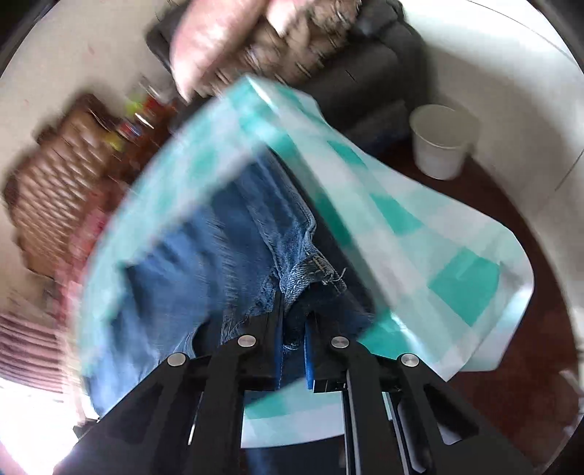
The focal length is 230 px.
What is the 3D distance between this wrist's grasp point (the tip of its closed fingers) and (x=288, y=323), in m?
0.025

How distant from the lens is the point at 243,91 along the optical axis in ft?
1.167

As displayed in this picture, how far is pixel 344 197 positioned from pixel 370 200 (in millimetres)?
29

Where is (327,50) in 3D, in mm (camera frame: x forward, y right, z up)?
(486, 102, 571)

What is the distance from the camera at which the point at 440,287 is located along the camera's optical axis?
15.2 cm

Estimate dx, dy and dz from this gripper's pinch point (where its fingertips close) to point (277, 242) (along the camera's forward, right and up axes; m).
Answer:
(0.047, -0.013, 0.037)

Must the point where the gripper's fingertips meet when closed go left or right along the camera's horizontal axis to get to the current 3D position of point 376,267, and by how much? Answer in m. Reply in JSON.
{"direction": "right", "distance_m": 0.059}

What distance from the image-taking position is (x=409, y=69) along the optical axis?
0.498 metres

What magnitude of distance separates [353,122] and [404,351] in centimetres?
68.9

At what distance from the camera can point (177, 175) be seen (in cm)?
37.0

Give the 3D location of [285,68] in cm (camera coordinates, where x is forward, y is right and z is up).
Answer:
(51.3, -2.4, 50.6)

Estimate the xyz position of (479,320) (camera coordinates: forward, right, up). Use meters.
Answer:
(0.118, 0.139, -0.057)

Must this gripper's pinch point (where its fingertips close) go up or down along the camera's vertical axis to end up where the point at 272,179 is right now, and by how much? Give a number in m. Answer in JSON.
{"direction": "up", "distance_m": 0.094}

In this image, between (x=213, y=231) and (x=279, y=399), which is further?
(x=213, y=231)

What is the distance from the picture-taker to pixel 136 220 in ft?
1.378

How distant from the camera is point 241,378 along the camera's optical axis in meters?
0.063

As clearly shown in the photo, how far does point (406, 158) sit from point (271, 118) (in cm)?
73.0

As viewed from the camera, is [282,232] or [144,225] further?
[144,225]

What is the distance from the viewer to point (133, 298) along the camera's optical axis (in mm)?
291

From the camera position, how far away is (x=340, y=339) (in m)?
0.079

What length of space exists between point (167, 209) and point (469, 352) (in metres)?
0.440

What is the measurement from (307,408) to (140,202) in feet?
1.734

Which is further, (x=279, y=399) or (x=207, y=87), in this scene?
(x=207, y=87)

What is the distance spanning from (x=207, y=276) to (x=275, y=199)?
0.322ft

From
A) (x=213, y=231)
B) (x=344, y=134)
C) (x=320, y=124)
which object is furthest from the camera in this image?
(x=344, y=134)

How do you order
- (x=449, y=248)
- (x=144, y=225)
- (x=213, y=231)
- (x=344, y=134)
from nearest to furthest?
1. (x=449, y=248)
2. (x=213, y=231)
3. (x=144, y=225)
4. (x=344, y=134)

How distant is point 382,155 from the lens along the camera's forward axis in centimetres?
78.7
